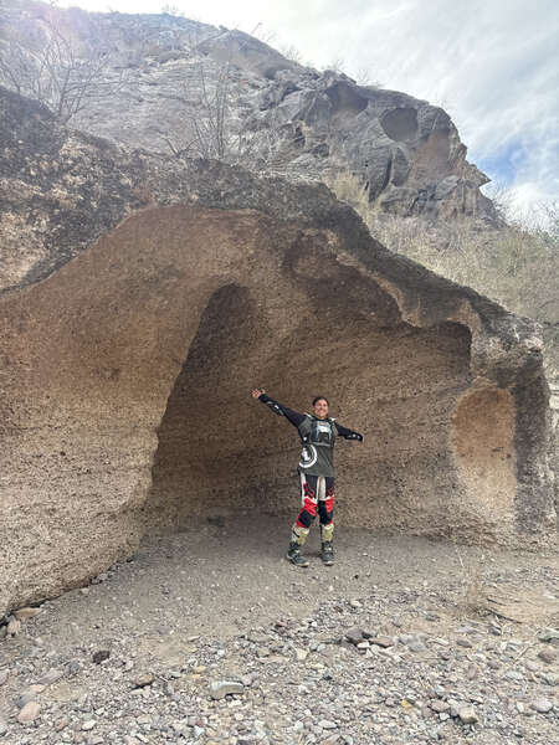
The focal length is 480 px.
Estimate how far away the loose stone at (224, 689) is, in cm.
204.7
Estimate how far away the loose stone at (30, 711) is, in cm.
199.4
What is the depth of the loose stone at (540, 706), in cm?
190.4
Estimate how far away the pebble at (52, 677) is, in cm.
225.6
